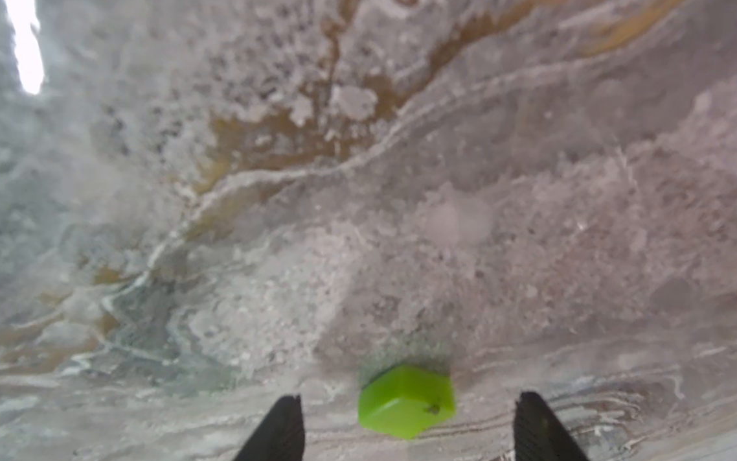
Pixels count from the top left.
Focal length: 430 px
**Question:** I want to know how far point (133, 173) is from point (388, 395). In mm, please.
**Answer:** Close to 72 millimetres.

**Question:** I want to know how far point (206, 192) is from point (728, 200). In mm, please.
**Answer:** Close to 86 millimetres.

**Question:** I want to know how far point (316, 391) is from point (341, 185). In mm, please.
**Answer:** Close to 68 millimetres.

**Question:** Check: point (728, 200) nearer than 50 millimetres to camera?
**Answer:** No

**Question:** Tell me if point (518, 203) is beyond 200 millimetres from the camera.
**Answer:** No

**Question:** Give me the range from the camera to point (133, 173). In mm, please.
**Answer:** Around 64 millimetres.

